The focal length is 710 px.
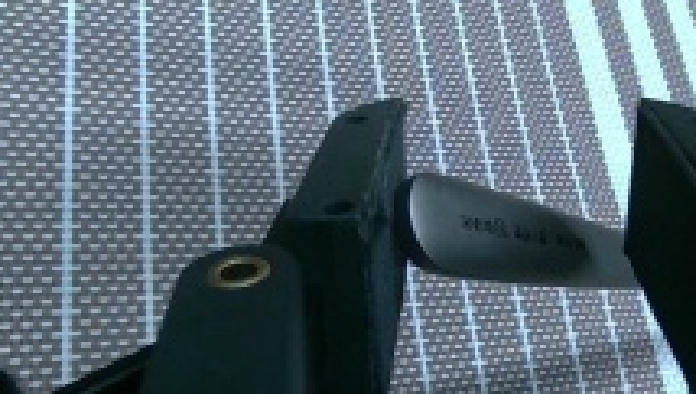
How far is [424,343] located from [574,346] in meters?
0.038

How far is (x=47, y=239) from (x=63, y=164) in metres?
0.014

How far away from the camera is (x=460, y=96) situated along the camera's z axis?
0.570ft

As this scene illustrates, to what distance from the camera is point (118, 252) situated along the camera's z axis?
0.134m

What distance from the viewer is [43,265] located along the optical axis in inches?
5.10

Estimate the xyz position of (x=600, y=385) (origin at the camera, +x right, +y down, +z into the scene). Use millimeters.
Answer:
(58, 44, 155)

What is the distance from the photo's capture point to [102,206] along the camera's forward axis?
0.136 metres

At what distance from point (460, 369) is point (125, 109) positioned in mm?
84

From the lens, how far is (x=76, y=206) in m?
0.135

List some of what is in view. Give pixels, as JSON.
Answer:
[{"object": "metal fork", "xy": [515, 236]}]

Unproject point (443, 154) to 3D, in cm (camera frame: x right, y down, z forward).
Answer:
(2.3, -1.0, 16.5)

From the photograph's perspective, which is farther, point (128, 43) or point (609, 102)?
point (609, 102)

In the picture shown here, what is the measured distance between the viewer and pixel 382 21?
0.174 meters

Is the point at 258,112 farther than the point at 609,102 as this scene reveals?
No

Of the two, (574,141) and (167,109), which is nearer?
(167,109)

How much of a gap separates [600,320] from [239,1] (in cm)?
11.1

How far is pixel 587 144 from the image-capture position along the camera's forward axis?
0.182 metres

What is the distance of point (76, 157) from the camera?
0.453ft
